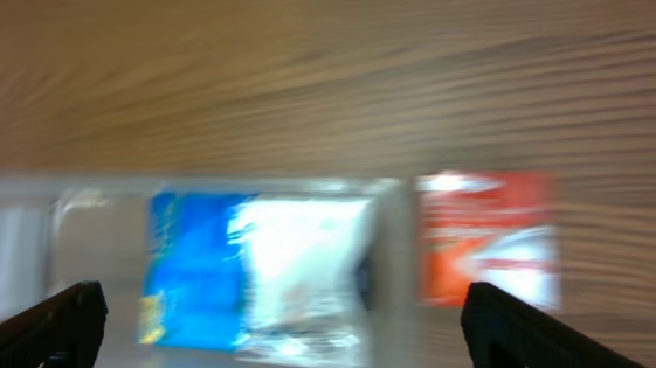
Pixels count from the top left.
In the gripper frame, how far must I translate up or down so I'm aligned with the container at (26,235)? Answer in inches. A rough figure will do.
Move the gripper 5 in down.
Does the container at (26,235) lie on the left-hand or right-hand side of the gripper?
Going by the photo, left.
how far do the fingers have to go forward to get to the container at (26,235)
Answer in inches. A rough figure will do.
About 8 in, forward only.
